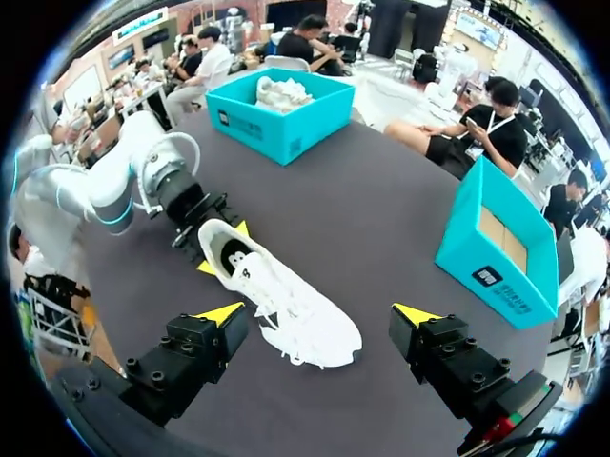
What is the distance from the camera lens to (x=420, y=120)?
7.386ft

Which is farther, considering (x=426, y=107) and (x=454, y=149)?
(x=426, y=107)

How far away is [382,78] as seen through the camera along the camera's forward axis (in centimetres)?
307.2

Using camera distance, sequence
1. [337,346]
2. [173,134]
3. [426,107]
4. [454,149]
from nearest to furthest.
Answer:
[337,346], [173,134], [454,149], [426,107]

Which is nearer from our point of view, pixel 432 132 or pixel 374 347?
pixel 374 347

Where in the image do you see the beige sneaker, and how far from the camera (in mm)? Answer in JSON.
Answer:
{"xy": [277, 90], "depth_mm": 500}

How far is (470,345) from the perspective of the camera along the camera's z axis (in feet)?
0.18

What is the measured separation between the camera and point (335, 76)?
4.544 feet

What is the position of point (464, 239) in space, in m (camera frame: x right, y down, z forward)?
(0.251, 0.009, 0.280)

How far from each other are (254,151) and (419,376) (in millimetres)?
564

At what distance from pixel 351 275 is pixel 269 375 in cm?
22.6

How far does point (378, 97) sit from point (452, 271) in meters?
3.13

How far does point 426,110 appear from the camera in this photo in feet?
8.14

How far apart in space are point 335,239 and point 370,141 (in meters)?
0.36

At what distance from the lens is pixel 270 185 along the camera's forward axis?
1.441 ft

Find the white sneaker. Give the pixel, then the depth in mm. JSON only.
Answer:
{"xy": [275, 295], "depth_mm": 246}

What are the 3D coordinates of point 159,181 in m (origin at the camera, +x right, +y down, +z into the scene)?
(-0.264, -0.088, 0.247)

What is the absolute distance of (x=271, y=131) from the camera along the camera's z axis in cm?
40.1

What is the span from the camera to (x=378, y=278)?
0.35 m
